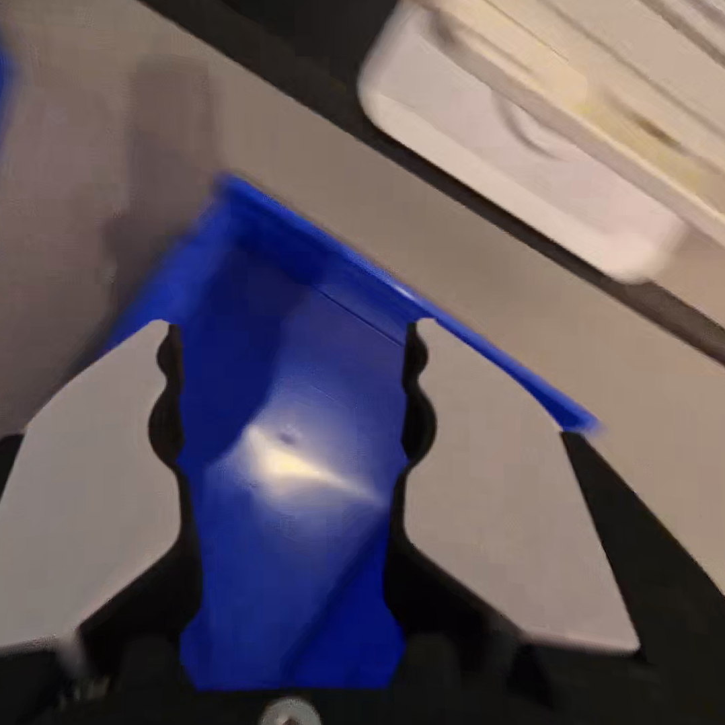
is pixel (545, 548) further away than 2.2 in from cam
yep
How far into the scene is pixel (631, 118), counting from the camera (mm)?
220 mm, roughly.
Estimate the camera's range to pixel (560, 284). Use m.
That's 0.376 m.
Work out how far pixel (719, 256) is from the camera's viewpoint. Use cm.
The camera is 39.9 cm from pixel (719, 256).
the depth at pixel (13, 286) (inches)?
Approximately 11.8 in.
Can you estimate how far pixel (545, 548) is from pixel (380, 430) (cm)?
It's about 28.3 cm.
